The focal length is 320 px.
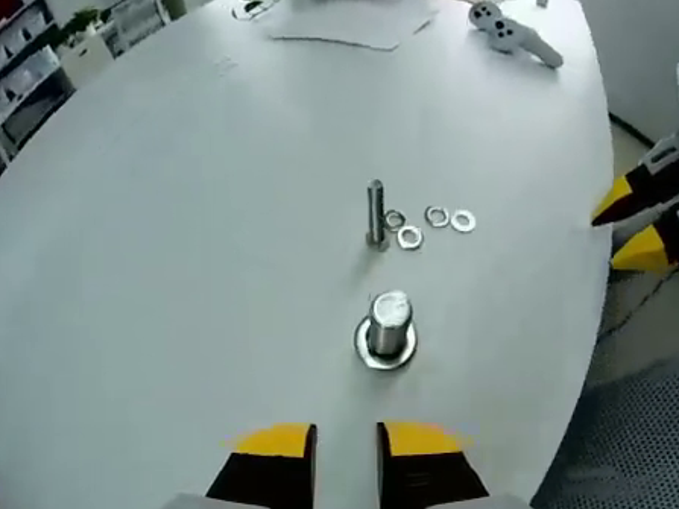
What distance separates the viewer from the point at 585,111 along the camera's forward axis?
0.31m

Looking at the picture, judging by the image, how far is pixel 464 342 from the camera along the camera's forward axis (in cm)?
19.2

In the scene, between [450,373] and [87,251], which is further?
[87,251]

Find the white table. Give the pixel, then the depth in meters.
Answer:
(170,245), 0.258 meters

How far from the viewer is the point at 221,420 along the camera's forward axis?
18.1cm

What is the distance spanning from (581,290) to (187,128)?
1.474 ft

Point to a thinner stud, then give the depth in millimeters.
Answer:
(374, 213), 202 millimeters

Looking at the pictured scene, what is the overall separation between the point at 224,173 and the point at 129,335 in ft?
0.57

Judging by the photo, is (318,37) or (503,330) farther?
(318,37)

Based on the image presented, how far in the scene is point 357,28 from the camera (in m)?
0.46

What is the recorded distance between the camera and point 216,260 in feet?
0.80

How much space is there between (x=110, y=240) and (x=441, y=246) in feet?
1.04

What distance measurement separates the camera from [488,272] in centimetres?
21.5

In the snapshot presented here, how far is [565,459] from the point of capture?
143mm

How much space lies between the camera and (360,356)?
0.20m

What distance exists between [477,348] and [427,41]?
466mm

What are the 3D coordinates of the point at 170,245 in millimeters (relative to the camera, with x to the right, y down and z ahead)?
(-149, -11, 258)

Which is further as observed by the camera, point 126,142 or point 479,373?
point 126,142

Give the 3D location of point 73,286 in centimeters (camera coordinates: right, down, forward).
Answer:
(-28.0, 2.6, 25.2)
